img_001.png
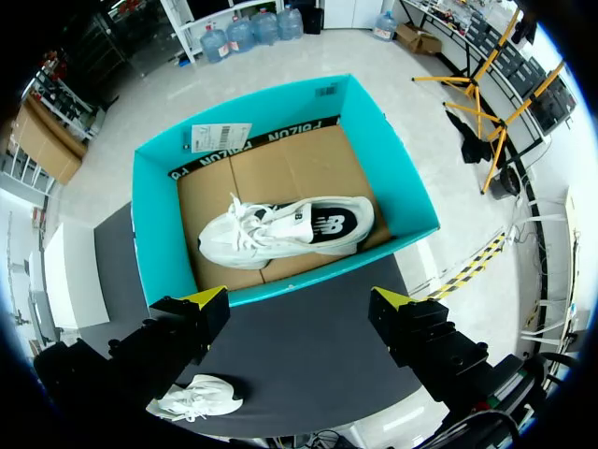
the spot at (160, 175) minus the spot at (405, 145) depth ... -937mm
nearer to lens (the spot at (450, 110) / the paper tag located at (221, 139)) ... The paper tag located at (221, 139)
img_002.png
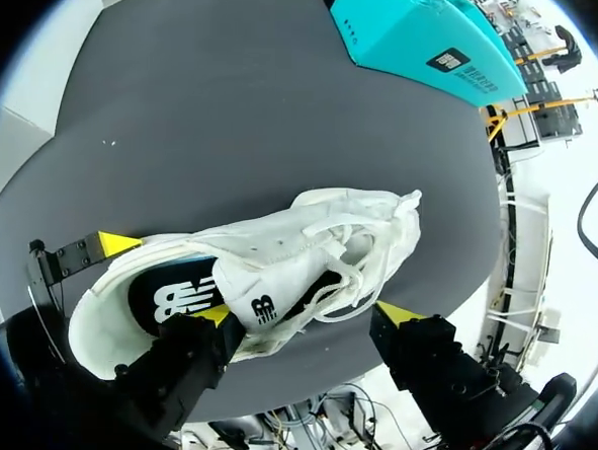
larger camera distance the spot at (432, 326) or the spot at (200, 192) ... The spot at (200, 192)
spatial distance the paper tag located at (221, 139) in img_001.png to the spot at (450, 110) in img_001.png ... 2180mm
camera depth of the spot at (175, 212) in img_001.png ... 352mm
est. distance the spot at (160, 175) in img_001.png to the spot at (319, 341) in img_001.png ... 447mm
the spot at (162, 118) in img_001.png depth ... 1404mm
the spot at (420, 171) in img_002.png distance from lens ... 248mm
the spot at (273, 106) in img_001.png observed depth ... 297mm
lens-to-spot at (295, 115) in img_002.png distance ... 198mm
